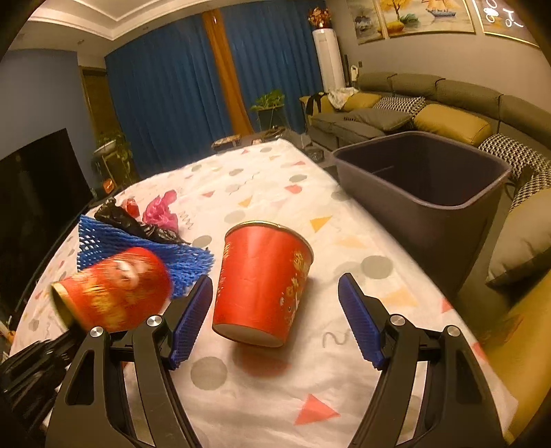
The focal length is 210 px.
Can you tell if the spot at pixel (x=363, y=301) is closer to the camera than the spot at pixel (x=319, y=175)? Answer yes or no. Answer: Yes.
How far does the camera sit from the spot at pixel (x=215, y=251)? I need it in centimeters. Answer: About 25.1 centimetres.
What's the depth of the spot at pixel (x=344, y=346) in this frame? I need it in centimeters. Answer: About 13.3 centimetres.
Please report the distance between the lens and the spot at pixel (x=257, y=70). I need it in centimeters. Answer: About 251.0 centimetres.
I need the actual distance from the spot at pixel (x=363, y=301) to the spot at pixel (x=215, y=251), not the on-screen one. I need it in centimeters. Answer: About 20.0 centimetres.
The spot at pixel (x=260, y=88) — depth? I need it in centimeters. Answer: About 267.7 centimetres.
Depth to the spot at pixel (x=290, y=215), please. I need it in centimeters. Answer: About 28.2 centimetres.
How far is the spot at pixel (x=290, y=215) located from the spot at pixel (x=319, y=175)? I need it in centimeters. Answer: About 12.6 centimetres.
